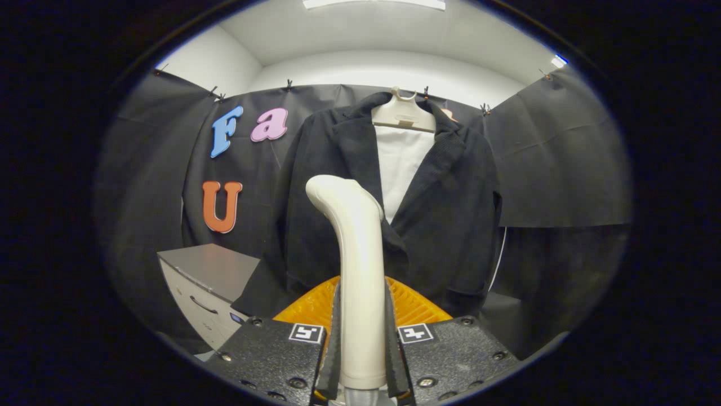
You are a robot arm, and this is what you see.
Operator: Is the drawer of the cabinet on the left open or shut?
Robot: Shut
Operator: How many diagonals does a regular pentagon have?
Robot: A regular pentagon has five diagonals.
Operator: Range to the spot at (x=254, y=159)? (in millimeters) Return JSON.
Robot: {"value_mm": 721}
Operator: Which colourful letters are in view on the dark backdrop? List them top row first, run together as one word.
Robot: FaU
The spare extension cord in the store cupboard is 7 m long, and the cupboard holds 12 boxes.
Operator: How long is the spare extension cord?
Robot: 7 m
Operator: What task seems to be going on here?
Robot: Steaming a garment, it seems
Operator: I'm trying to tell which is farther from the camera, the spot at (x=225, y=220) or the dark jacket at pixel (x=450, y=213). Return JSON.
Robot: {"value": "spot at (x=225, y=220)"}
